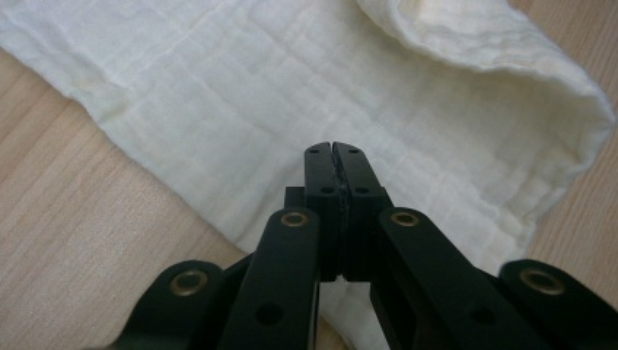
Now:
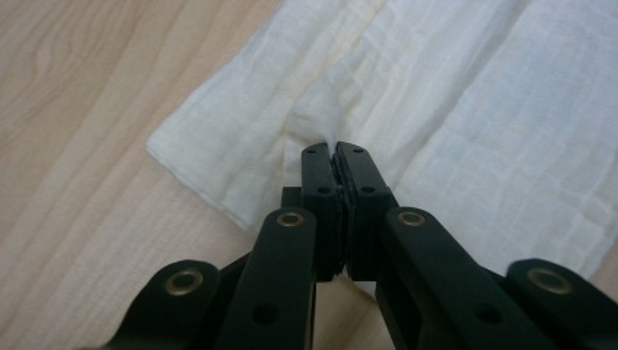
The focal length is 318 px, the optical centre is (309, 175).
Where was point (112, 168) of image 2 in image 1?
[8, 134]
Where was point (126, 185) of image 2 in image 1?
[25, 153]
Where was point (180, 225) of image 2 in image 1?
[90, 191]
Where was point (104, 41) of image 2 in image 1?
out of view
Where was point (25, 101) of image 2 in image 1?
out of view
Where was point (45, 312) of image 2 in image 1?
out of view
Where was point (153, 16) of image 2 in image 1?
out of view
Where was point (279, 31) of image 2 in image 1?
out of view
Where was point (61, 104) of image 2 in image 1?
out of view
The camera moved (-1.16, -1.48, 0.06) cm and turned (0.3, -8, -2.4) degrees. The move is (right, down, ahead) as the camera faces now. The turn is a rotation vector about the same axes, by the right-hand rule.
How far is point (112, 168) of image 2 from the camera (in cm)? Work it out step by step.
Same point in image 1: (8, 134)
Lens distortion: small
Corrected for the turn = (8, 134) rotated by (-0.3, 8, 2.4) degrees = (85, 130)
Disparity in y = 130 - 168 = -38 px
Pixels from centre = 130 - 175 = -45 px
Depth = (focal length * move down - pixels from centre * move ahead) / disparity = (318 * (-1.48) - (-45) * 0.06) / (-38) = (-470.64 - (-2.7)) / (-38) = -467.94 / (-38) = 12.3 cm
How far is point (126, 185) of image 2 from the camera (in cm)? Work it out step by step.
Same point in image 1: (25, 153)
Lens distortion: small
Corrected for the turn = (25, 153) rotated by (-0.3, 8, 2.4) degrees = (97, 147)
Disparity in y = 147 - 185 = -38 px
Pixels from centre = 147 - 175 = -28 px
Depth = (focal length * move down - pixels from centre * move ahead) / disparity = (318 * (-1.48) - (-28) * 0.06) / (-38) = (-470.64 - (-1.68)) / (-38) = -468.96 / (-38) = 12.3 cm
